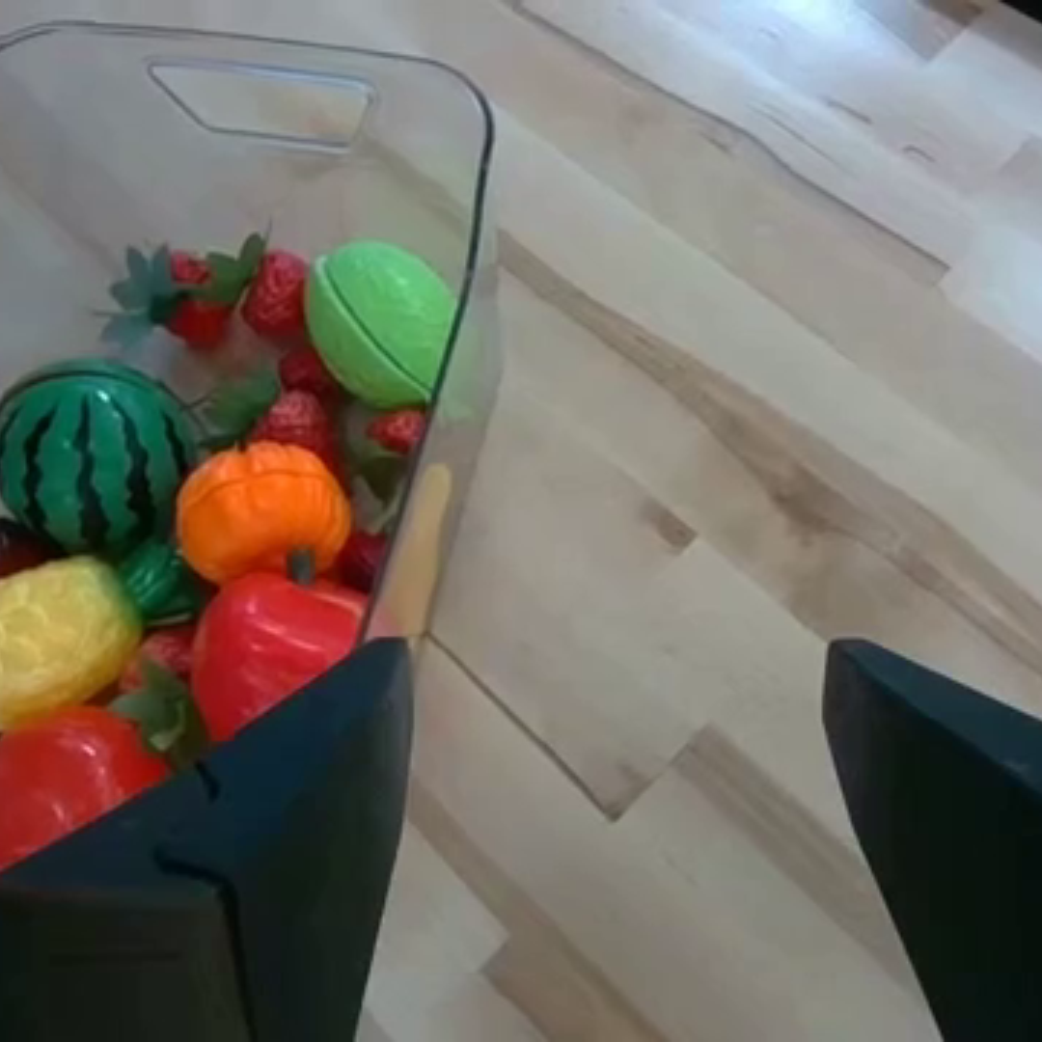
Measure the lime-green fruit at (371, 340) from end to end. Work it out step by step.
Actual span ≈ 5.4 cm
Opposite edges: (359, 397), (392, 247)
Span in pixels = sqrt((392 - 359)^2 + (397 - 247)^2) = 154 px
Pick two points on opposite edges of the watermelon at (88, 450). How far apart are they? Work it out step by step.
Actual span ≈ 5.7 cm
Opposite edges: (53, 537), (123, 366)
Span in pixels = sqrt((123 - 53)^2 + (537 - 366)^2) = 185 px
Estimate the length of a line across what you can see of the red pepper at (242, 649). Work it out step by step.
Actual span ≈ 4.7 cm
Opposite edges: (192, 684), (336, 587)
Span in pixels = sqrt((336 - 192)^2 + (684 - 587)^2) = 174 px
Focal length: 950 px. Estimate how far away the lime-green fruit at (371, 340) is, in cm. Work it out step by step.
Distance = focal length * actual span / span in pixels = 950 * 5.4 / 154 = 33.3 cm
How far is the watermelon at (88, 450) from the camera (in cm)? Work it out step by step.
Distance = focal length * actual span / span in pixels = 950 * 5.7 / 185 = 29.3 cm
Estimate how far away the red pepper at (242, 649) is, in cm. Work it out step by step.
Distance = focal length * actual span / span in pixels = 950 * 4.7 / 174 = 25.7 cm
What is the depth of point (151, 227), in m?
0.389
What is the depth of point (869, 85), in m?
0.388
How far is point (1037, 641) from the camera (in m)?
0.296
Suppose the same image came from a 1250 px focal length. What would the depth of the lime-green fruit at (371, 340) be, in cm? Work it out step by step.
Distance = focal length * actual span / span in pixels = 1250 * 5.4 / 154 = 43.8 cm
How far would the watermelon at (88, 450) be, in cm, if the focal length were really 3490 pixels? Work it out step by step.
Distance = focal length * actual span / span in pixels = 3490 * 5.7 / 185 = 107.5 cm
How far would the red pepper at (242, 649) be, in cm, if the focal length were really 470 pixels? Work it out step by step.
Distance = focal length * actual span / span in pixels = 470 * 4.7 / 174 = 12.7 cm
